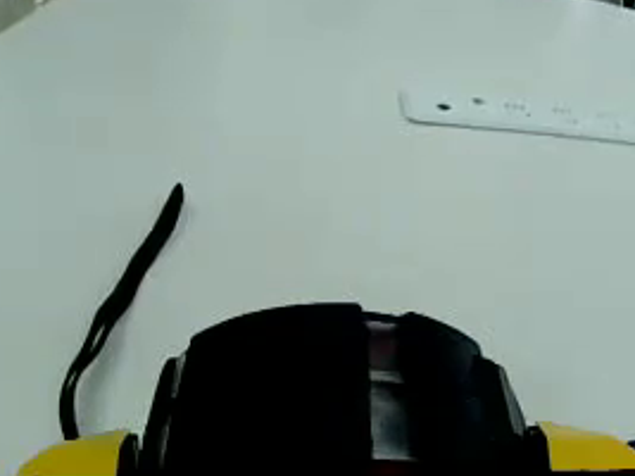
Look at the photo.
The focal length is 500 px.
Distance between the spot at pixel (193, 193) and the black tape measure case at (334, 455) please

About 209 mm.

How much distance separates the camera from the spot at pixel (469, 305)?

About 212 mm from the camera.

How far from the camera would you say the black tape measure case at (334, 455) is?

Roughly 75 mm from the viewpoint.

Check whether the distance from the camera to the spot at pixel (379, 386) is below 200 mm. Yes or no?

yes

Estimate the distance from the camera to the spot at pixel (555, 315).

It's roughly 207 mm from the lens.

